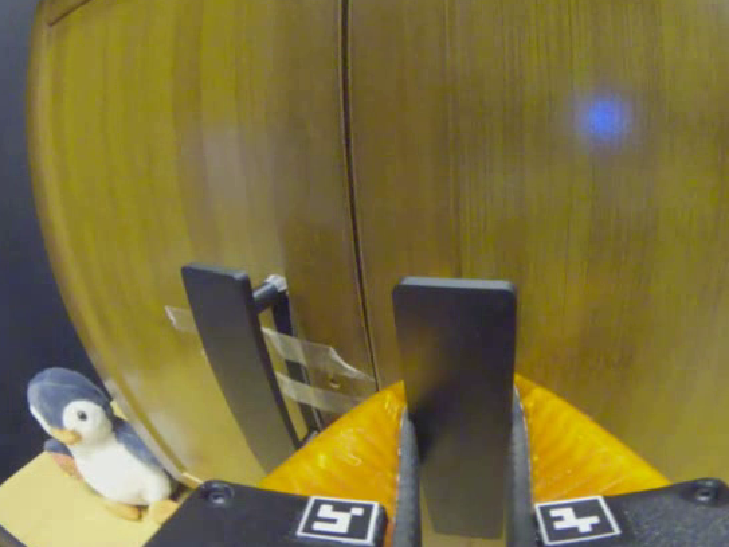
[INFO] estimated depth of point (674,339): 4.4 inches
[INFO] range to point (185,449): 12.9 inches
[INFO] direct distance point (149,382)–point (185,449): 3.6 inches
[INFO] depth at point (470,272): 5.2 inches
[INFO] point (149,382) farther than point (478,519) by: 5.9 inches
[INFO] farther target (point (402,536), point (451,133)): Point (451,133)
